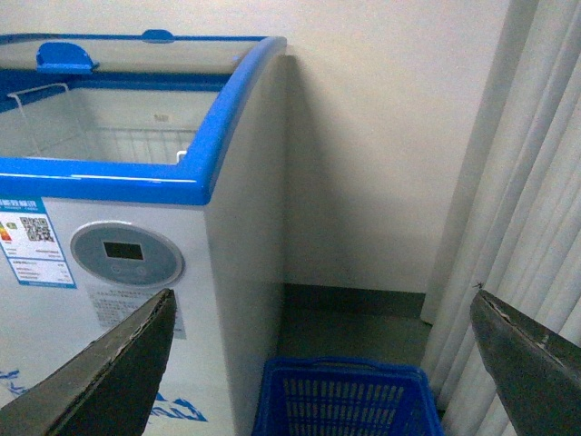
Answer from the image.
<question>So which is further, the blue plastic lattice crate at (345, 401) or the spot at (213, 252)?</question>
<answer>the blue plastic lattice crate at (345, 401)</answer>
<question>How far does the blue plastic lattice crate at (345, 401) sit from the spot at (557, 213)?</question>
<answer>59.8 cm</answer>
<question>Depth of the spot at (15, 234) from the viewer?</question>
<answer>36.8 cm</answer>
<question>If I'm looking through this camera, how far away is the spot at (217, 332)?</question>
<answer>41.0 cm</answer>
<question>Looking at this photo, what's the depth of the spot at (191, 235)?</question>
<answer>34.2 cm</answer>
<question>the camera and the spot at (523, 66) more than 30 cm apart? (Y/N)</question>
<answer>Y</answer>
<question>Say the depth of the spot at (557, 213).</question>
<answer>49.2 cm</answer>
